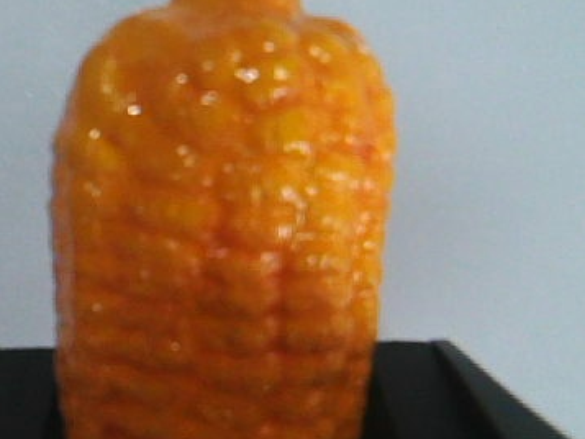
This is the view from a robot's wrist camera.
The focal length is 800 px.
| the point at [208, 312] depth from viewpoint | 87 millimeters |
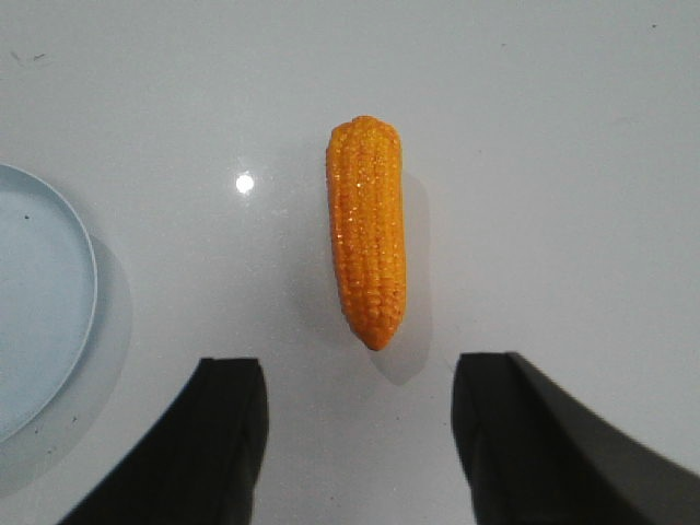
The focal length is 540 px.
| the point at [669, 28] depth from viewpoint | 362 millimeters |
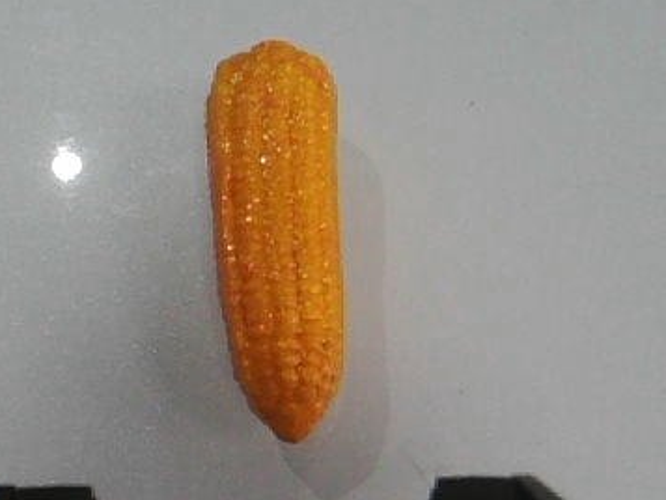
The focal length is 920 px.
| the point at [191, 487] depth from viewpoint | 300 millimeters |
